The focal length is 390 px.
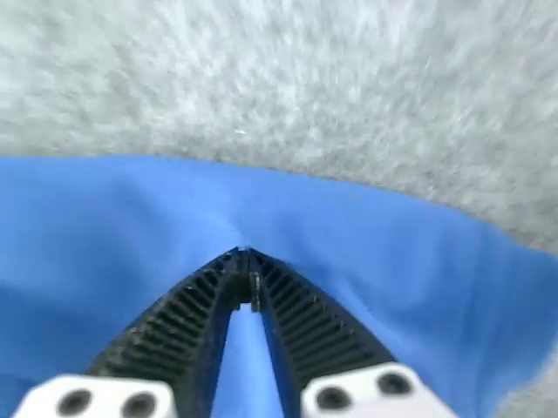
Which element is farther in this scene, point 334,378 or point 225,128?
point 225,128

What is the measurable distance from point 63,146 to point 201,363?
3.73 inches

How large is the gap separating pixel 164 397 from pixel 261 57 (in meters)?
0.099

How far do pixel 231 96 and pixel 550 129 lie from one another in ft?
0.335

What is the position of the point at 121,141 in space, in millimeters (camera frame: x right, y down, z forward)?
(-53, -22, 139)

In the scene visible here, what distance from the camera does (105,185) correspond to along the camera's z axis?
133 millimetres

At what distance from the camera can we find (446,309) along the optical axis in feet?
0.459

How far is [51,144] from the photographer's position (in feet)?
0.459

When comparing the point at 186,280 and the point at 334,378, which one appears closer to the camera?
the point at 334,378

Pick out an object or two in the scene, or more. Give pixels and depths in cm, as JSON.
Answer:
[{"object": "blue shirt", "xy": [105, 218], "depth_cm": 13.6}]

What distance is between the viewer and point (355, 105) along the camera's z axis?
0.422 ft

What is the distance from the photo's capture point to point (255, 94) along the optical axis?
5.15 inches

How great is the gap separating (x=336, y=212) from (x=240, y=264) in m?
0.036

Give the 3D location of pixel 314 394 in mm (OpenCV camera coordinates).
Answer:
(7, 36, 74)

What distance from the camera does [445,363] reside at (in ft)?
0.482

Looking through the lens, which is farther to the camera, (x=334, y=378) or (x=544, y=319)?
(x=544, y=319)

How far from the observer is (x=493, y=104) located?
12.4 cm

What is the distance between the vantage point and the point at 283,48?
12.4 centimetres
